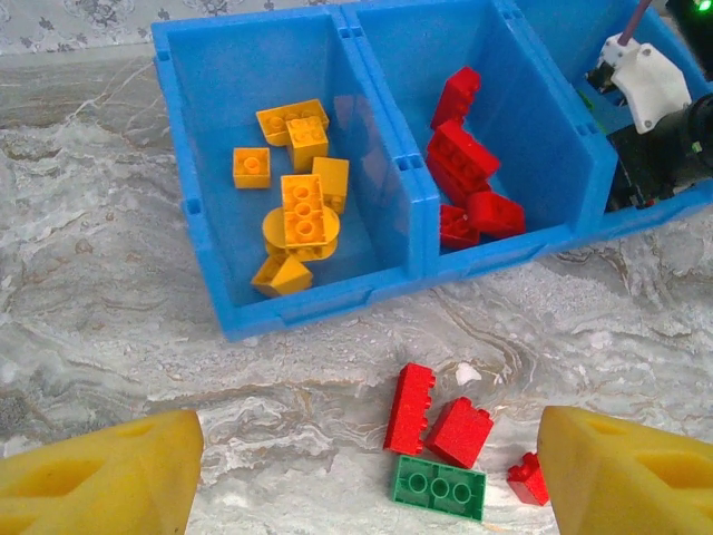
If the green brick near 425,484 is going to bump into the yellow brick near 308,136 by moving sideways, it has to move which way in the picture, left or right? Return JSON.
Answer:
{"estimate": "left"}
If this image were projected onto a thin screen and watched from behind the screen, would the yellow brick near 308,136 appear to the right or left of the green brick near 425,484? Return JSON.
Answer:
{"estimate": "right"}
